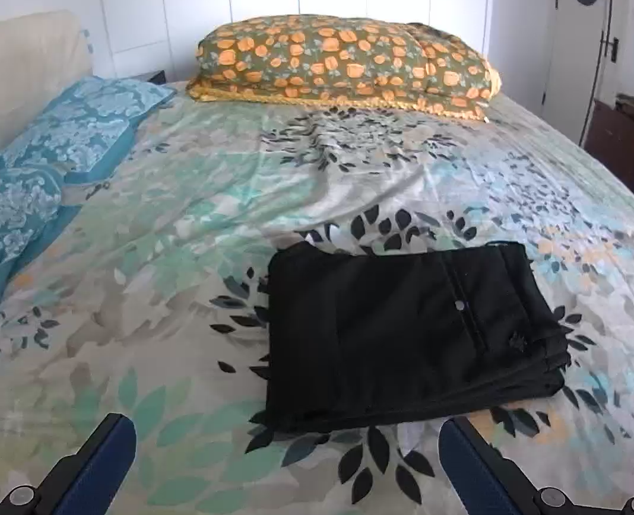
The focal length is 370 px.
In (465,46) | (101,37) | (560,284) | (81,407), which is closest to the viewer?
(81,407)

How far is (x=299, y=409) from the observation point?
0.986 feet

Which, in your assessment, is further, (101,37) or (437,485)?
(101,37)

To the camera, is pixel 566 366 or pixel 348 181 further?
pixel 348 181

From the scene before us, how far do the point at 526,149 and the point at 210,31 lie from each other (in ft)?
6.18

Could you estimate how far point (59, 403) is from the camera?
31.3 cm

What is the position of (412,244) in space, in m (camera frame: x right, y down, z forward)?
(0.144, -0.023, 0.542)

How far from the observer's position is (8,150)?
0.73 meters

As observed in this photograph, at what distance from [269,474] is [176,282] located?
0.986 feet

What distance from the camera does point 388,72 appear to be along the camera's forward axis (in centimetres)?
97.7

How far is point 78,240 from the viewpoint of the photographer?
0.56 metres

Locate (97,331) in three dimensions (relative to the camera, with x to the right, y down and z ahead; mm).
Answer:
(-281, 88, 405)

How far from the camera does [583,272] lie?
498mm

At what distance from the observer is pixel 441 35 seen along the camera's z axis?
105.5 cm

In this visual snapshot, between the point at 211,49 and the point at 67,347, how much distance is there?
2.959 feet

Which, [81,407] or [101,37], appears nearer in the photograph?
[81,407]

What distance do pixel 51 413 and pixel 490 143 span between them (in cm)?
107.6

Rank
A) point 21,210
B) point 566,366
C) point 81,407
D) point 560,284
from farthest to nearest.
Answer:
point 21,210
point 560,284
point 566,366
point 81,407

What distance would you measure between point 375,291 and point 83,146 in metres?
0.82

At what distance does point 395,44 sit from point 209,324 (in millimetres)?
967

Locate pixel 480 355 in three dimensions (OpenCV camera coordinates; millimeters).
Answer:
(159, 89, 320)

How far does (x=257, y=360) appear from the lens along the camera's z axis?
37.4 centimetres

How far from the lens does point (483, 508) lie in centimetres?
7.1
